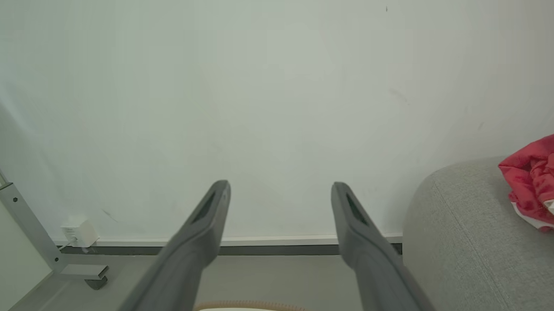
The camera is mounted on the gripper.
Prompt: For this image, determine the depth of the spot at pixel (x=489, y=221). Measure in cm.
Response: Around 29.6 cm.

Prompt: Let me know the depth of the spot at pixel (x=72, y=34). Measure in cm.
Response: Around 62.3 cm.

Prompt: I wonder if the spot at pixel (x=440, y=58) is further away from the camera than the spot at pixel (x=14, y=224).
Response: Nope.

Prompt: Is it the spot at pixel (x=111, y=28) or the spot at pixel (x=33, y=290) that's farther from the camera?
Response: The spot at pixel (x=33, y=290).

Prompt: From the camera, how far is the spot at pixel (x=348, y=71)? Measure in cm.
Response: Around 53.2 cm.

